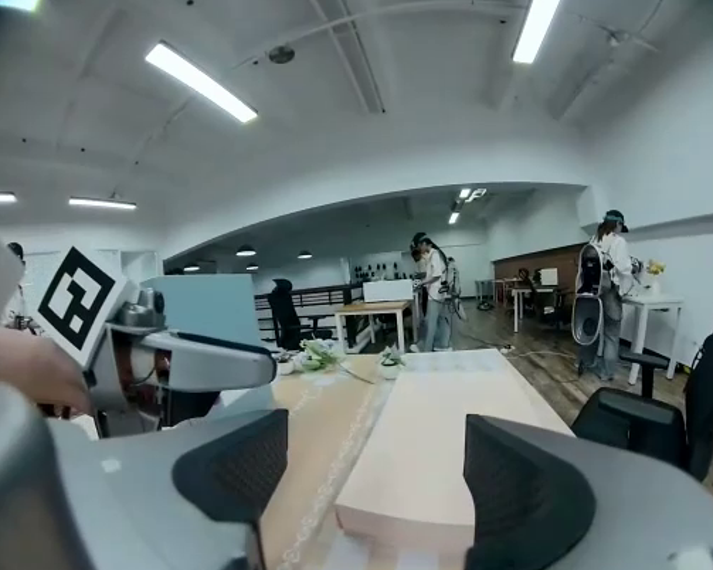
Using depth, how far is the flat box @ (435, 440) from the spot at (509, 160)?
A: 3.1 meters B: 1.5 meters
A
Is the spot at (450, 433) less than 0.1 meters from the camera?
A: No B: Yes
A
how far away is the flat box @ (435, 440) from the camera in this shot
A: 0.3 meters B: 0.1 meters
A
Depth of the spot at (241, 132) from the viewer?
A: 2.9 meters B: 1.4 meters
A
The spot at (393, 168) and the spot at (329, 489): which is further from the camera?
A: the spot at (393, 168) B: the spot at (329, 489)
A
